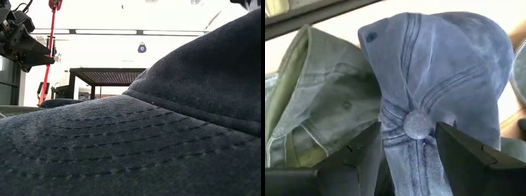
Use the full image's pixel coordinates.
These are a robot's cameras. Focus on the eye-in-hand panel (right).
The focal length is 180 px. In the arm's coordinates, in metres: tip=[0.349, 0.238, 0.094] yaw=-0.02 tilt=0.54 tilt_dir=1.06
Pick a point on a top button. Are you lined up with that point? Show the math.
Top button: pixel (417, 124)
Going straight down, the gripper lands at: (405, 127)
Error right in the image: about 0.008 m
Error up in the image: about 0.002 m
Image right, in the arm's axes = (cos(yaw), sin(yaw)) = (cos(-0.02), sin(-0.02)) = (1.000, -0.020)
Image up, in the arm's axes = (-sin(yaw), cos(yaw)) = (0.020, 1.000)
Move = error right * image right + error up * image up = 0.008 * (1.000, -0.020) + 0.002 * (0.020, 1.000) = (0.008, 0.002) m
New position = tip + move = (0.349, 0.238) + (0.008, 0.002) = (0.357, 0.240) m
Distance to move = sqrt(0.008^2 + 0.002^2) = 0.008 m
Lined up (within 0.02 m)? 0.008 < 0.02, so yes
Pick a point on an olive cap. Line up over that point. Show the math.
Olive cap: pixel (315, 109)
Going straight down, the gripper lands at: (405, 127)
Error right in the image: about -0.067 m
Error up in the image: about 0.015 m
Image right, in the arm's axes = (cos(yaw), sin(yaw)) = (cos(-0.02), sin(-0.02)) = (1.000, -0.020)
Image up, in the arm's axes = (-sin(yaw), cos(yaw)) = (0.020, 1.000)
Move = error right * image right + error up * image up = -0.067 * (1.000, -0.020) + 0.015 * (0.020, 1.000) = (-0.067, 0.016) m
New position = tip + move = (0.349, 0.238) + (-0.067, 0.016) = (0.282, 0.254) m
Distance to move = sqrt((-0.067)^2 + 0.016^2) = 0.069 m
Lined up already (within 0.02 m)? 0.069 >= 0.02, so no
